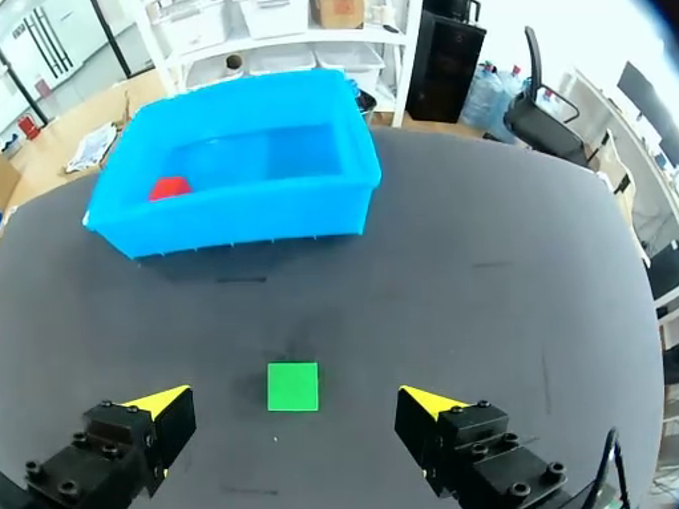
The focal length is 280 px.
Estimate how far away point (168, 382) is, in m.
0.189
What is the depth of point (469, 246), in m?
0.215
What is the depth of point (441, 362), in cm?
18.3
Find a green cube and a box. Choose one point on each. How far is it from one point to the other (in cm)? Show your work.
Green cube: pixel (294, 386), depth ≈ 15.7 cm
Box: pixel (237, 203), depth ≈ 17.5 cm
Difference across the image ≈ 11.9 cm
Depth difference = 17.5 - 15.7 = 1.8 cm
Distance = sqrt(difference across the image^2 + depth difference^2) = sqrt(11.9^2 + 1.8^2) = 12.0 cm
